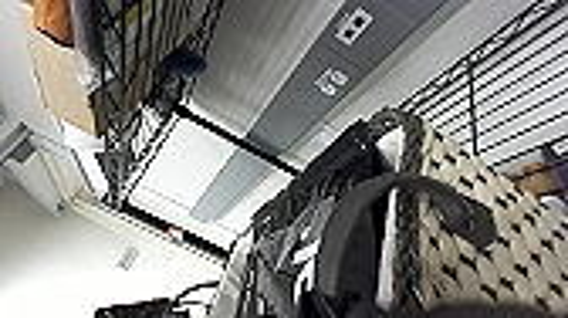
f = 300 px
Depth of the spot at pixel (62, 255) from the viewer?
248 cm

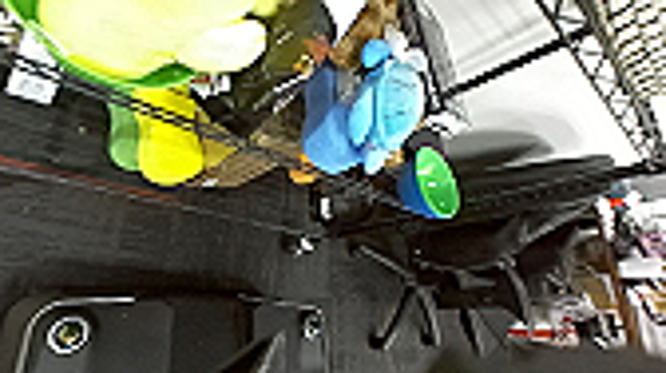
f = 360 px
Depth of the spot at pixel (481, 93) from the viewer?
114 cm

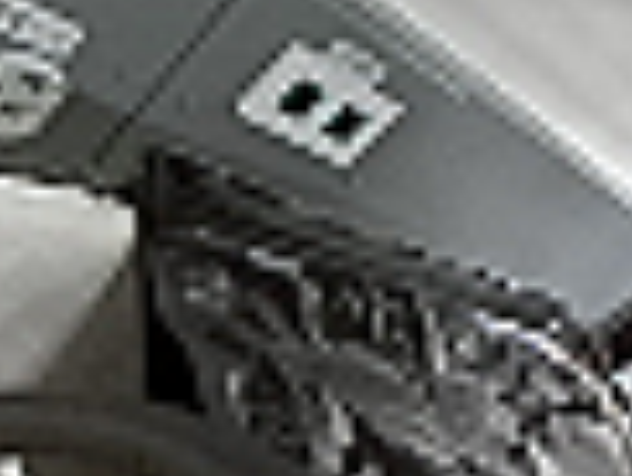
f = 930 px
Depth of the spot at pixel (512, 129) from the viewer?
44 cm

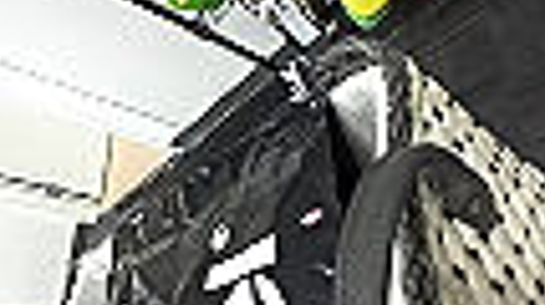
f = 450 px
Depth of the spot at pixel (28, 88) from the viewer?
183 cm

